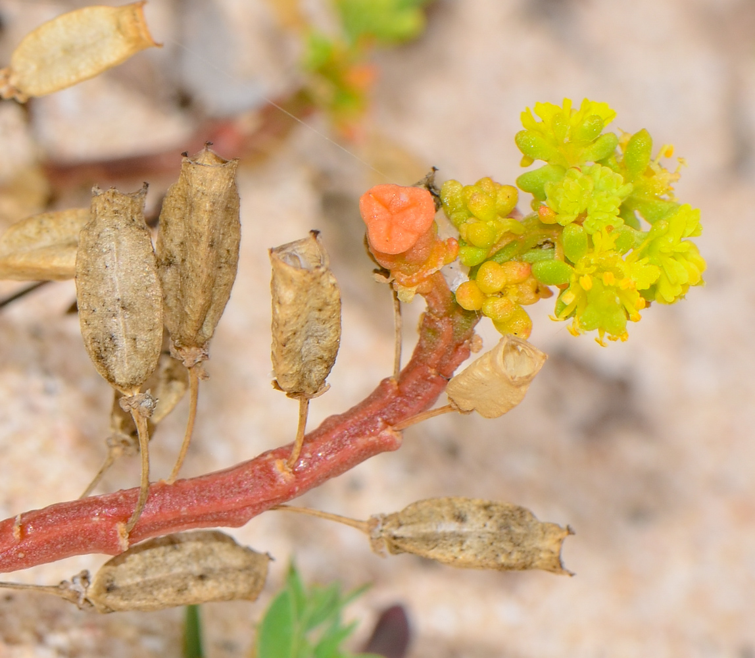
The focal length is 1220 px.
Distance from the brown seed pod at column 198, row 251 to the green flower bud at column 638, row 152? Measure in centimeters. 3 cm.
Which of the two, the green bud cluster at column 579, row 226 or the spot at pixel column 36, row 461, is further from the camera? The spot at pixel column 36, row 461.
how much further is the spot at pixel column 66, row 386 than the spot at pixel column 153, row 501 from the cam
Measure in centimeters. 3 cm.
